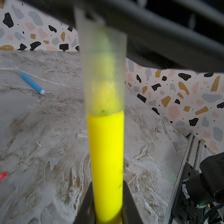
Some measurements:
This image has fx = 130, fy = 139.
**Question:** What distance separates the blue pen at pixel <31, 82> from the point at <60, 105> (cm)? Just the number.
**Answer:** 11.4

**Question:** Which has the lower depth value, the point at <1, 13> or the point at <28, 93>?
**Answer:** point at <28, 93>

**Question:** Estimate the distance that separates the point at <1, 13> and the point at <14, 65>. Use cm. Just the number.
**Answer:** 17.1

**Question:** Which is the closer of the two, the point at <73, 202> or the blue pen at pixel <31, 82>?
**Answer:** point at <73, 202>

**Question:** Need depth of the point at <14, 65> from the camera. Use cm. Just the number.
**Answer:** 43.5

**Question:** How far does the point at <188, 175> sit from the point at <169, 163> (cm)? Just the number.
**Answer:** 6.6

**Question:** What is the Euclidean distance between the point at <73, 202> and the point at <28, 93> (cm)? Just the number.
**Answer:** 31.0

